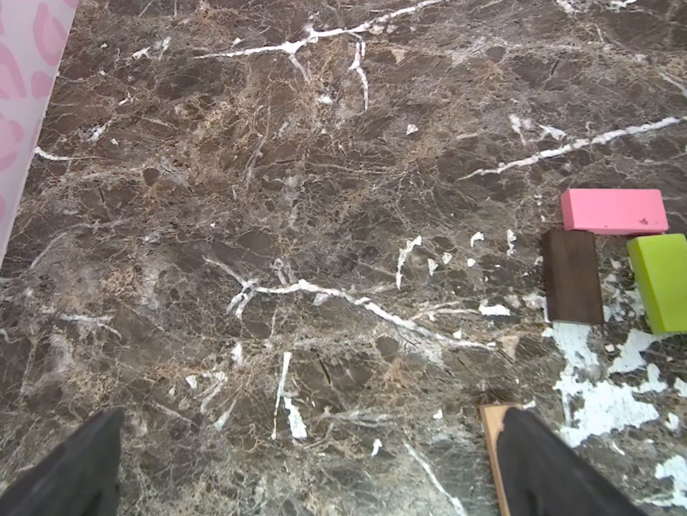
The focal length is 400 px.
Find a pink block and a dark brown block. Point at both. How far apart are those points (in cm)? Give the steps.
Pink block: at (596, 210), depth ≈ 28.7 cm
Dark brown block: at (568, 247), depth ≈ 28.1 cm
Difference in the image plane ≈ 3.4 cm
Depth difference = 28.7 - 28.1 = 0.6 cm
Total distance = sqrt(difference in the image plane^2 + depth difference^2) = sqrt(3.4^2 + 0.6^2) = 3.5 cm
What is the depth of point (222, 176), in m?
0.36
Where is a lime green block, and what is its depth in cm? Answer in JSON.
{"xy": [679, 312], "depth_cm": 25.8}
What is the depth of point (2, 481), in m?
0.30
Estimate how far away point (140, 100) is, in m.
0.40
